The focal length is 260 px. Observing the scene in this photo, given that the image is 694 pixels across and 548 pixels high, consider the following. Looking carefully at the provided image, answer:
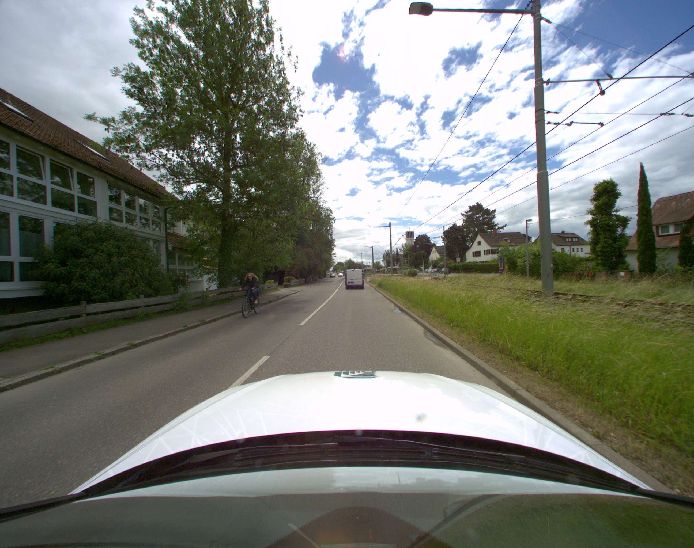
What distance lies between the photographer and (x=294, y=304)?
544 inches

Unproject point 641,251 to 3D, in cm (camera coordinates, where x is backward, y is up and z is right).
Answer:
(-1951, 154, 2180)

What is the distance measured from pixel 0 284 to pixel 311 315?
374 inches

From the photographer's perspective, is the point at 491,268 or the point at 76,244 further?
the point at 491,268

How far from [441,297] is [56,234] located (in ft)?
46.9

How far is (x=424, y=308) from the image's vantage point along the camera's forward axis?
9.83 m

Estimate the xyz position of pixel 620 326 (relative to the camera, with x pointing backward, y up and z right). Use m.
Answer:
(-3.96, -0.81, 4.10)

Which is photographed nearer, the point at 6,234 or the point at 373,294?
the point at 6,234

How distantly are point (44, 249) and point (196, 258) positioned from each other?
922cm

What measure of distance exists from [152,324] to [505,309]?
10.5 m

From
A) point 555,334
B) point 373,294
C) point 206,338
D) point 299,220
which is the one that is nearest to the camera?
point 555,334

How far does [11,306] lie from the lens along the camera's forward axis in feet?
31.1

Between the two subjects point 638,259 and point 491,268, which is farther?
point 491,268

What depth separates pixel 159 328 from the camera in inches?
310

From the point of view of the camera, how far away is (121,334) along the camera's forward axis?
718 cm

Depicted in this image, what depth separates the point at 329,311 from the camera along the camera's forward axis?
421 inches

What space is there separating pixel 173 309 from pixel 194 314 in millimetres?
1617

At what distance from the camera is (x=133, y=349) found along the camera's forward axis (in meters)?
5.98

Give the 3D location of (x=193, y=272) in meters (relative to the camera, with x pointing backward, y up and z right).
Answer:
(-19.54, -0.02, -11.94)

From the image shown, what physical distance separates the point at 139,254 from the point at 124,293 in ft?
5.72

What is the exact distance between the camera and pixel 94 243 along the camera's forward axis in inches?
381

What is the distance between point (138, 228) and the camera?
45.6 ft

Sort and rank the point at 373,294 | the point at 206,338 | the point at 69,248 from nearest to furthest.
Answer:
the point at 206,338, the point at 69,248, the point at 373,294
